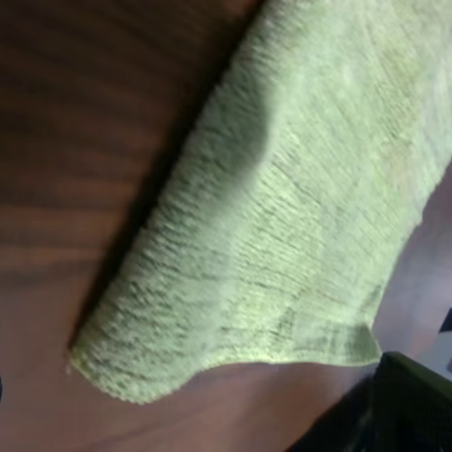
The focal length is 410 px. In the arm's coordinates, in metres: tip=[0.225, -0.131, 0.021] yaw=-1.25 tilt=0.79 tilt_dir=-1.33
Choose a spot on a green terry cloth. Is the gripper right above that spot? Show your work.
Green terry cloth: pixel (360, 77)
Spot straight below the gripper: (86, 296)
Offset right in the image: about 0.136 m
Offset up in the image: about 0.048 m
Image right, in the arm's axes = (cos(yaw), sin(yaw)) = (cos(-1.25), sin(-1.25)) = (0.315, -0.949)
Image up, in the arm's axes = (-sin(yaw), cos(yaw)) = (0.949, 0.315)
Move = offset right * image right + offset up * image up = 0.136 * (0.315, -0.949) + 0.048 * (0.949, 0.315) = (0.088, -0.114) m
Target = tip + move = (0.225, -0.131) + (0.088, -0.114) = (0.313, -0.245) m
Length of the move = sqrt(0.088^2 + (-0.114)^2) = 0.144 m
Lined up (within 0.02 m)? 0.144 >= 0.02, so no
